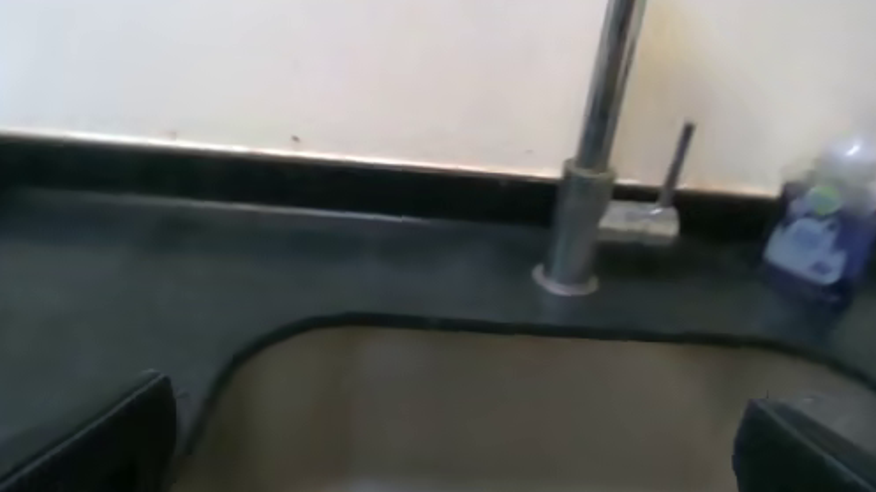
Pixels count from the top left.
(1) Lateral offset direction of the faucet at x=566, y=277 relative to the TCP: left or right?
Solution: Right.
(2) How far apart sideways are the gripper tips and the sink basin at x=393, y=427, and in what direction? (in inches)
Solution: 1.9 inches left.
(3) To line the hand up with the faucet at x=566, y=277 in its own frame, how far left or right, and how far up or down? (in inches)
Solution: 3.0 inches right; 6.7 inches down.
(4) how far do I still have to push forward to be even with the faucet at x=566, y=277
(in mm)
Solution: 287 millimeters.
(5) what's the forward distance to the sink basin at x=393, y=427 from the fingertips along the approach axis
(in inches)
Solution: 8.6 inches.
